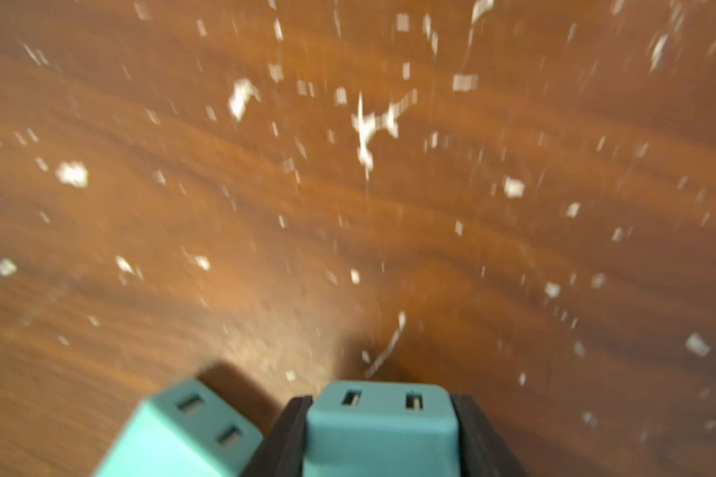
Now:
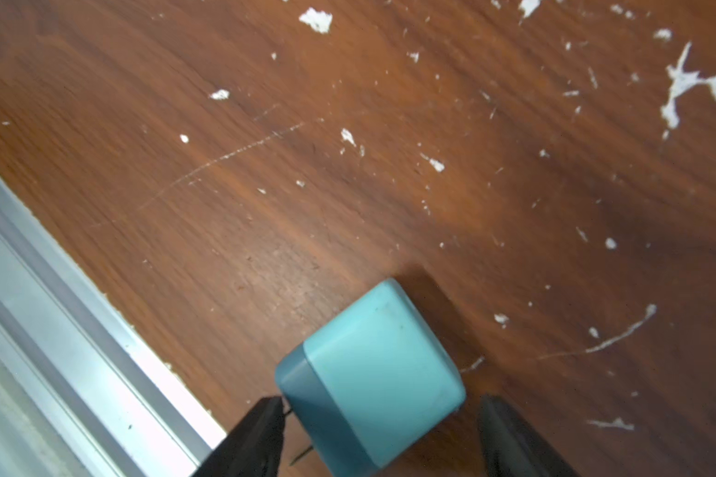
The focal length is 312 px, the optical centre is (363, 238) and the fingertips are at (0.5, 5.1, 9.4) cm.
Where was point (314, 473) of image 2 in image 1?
out of view
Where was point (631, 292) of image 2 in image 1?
[383, 311]
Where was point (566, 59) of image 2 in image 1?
[277, 141]
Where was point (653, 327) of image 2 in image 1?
[409, 333]
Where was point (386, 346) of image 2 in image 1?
[152, 459]
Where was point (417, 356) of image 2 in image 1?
[178, 457]
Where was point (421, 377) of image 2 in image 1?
[187, 475]
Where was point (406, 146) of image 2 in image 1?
[174, 257]
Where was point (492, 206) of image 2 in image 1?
[256, 281]
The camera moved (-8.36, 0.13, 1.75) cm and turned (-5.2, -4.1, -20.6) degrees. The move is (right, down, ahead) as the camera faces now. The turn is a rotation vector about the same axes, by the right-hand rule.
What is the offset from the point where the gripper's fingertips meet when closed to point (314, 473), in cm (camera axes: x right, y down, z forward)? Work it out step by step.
In image 1: out of view, so can't triangulate
Depth by eye ≈ 11.9 cm
Right of the camera ≈ -1.9 cm
Down from the camera ≈ 8.4 cm
Offset = (right, down, depth) - fingertips = (-1.9, 8.4, 11.9) - (0.5, 5.1, 9.4) = (-2.4, 3.3, 2.5) cm
Between the fingers? no
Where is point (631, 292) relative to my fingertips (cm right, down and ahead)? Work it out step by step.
In image 1: (383, 311)
Lens distortion: small
With the camera's turn undone = (383, 311) rotated by (5.2, 4.1, 20.6) degrees = (383, 289)
Shift in x = 383 - 631 = -248 px
Pixels from centre = 383 - 363 = 20 px
Depth = (focal length · move right - pixels from centre · move ahead) / shift = (312 · (-8.36) - 20 · 1.75) / (-248) = (-2608.32 - 35) / (-248) = -2643.32 / (-248) = 10.7 cm
Right of the camera = (x - centre x) · depth / focal length = (631 - 363) · 10.7 / 312 = 9.2 cm
Down from the camera = (y - centre y) · depth / focal length = (292 - 238) · 10.7 / 312 = 1.9 cm
Offset = (right, down, depth) - fingertips = (9.2, 1.9, 10.7) - (0.5, 5.1, 9.4) = (8.7, -3.2, 1.3) cm
Between the fingers? no
